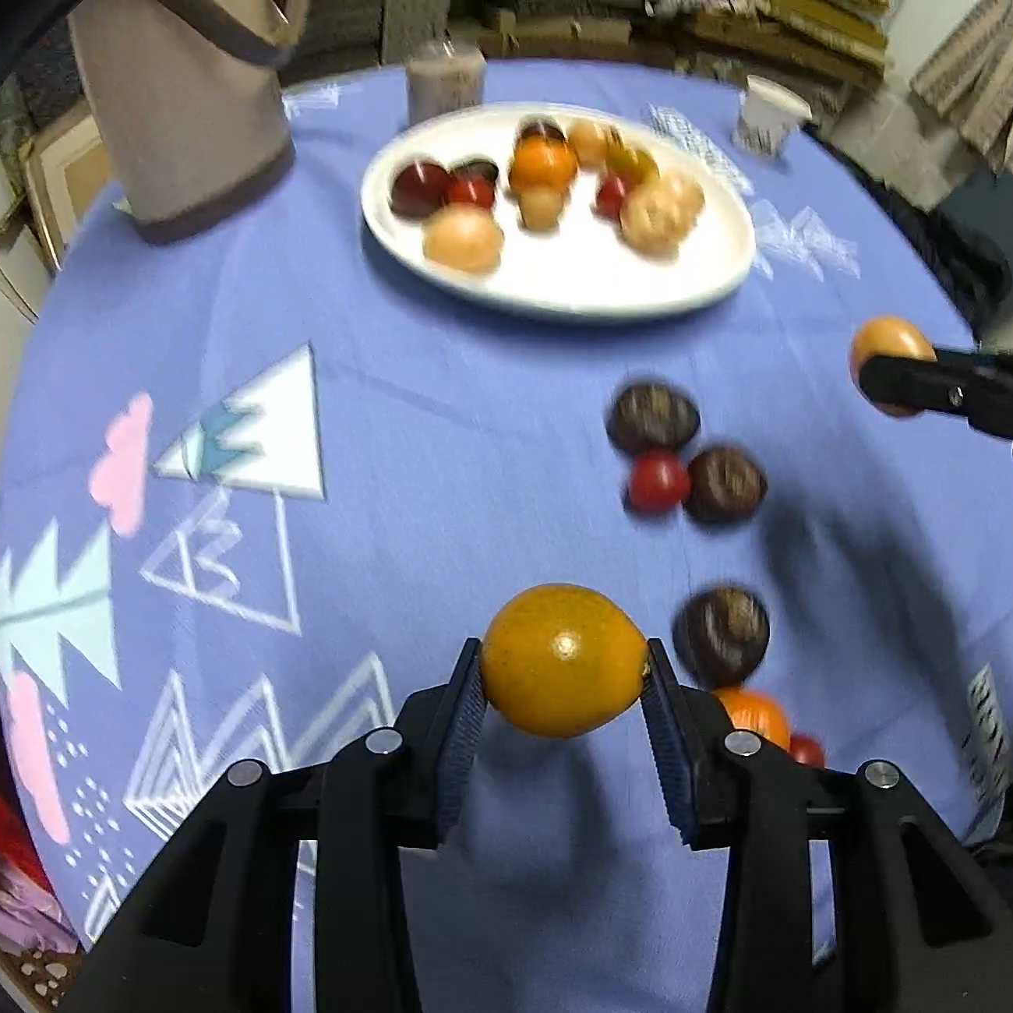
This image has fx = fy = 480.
Jaw opening for the yellow-orange citrus? Report lengths in centimetres. Number only. -> 3.5
Range to the blue tabletop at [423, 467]? Report lengths in centimetres. Number only. -> 21.0
Which lies at the greater depth: the smaller orange fruit or the yellow-orange citrus? -> smaller orange fruit
